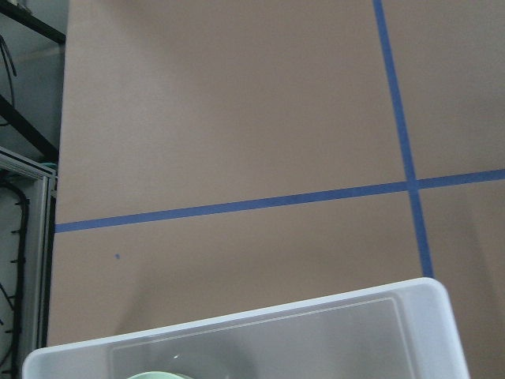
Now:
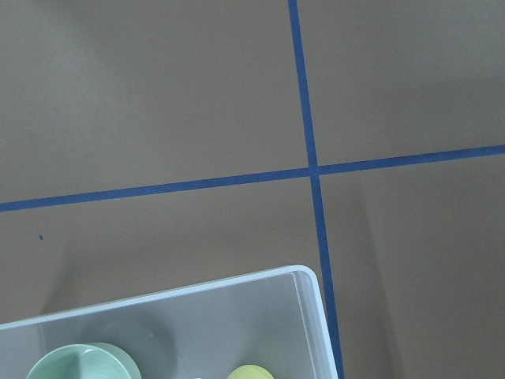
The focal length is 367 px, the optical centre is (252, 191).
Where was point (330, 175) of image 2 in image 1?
[431, 189]
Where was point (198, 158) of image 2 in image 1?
[283, 173]
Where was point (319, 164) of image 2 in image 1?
[417, 178]
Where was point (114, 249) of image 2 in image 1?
[193, 269]
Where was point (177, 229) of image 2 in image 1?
[260, 248]
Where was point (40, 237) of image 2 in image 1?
[117, 256]
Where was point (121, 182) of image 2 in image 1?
[202, 199]
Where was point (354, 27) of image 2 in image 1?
[446, 37]
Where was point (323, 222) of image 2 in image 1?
[426, 241]
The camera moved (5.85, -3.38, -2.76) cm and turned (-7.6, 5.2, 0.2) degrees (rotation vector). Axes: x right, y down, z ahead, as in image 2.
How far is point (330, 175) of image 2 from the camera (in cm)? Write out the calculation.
Same point in image 1: (431, 189)
Lens distortion: small
With the camera's turn undone = (431, 189) rotated by (7.6, -5.2, -0.2) degrees = (393, 140)
Shift in x = 393 − 330 = 63 px
Pixels from centre = 393 − 252 = 141 px
Depth = (focal length × move right − pixels from centre × move ahead) / shift = (367 × 5.85 − 141 × (-2.76)) / 63 = (2146.95 − (-389.16)) / 63 = 2536.11 / 63 = 40.3 cm
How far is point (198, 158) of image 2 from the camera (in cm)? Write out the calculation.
Same point in image 1: (283, 173)
Lens distortion: small
With the camera's turn undone = (283, 173) rotated by (7.6, -5.2, -0.2) degrees = (250, 124)
Shift in x = 250 − 198 = 52 px
Pixels from centre = 250 − 252 = -2 px
Depth = (focal length × move right − pixels from centre × move ahead) / shift = (367 × 5.85 − (-2) × (-2.76)) / 52 = (2146.95 − 5.52) / 52 = 2141.43 / 52 = 41.2 cm
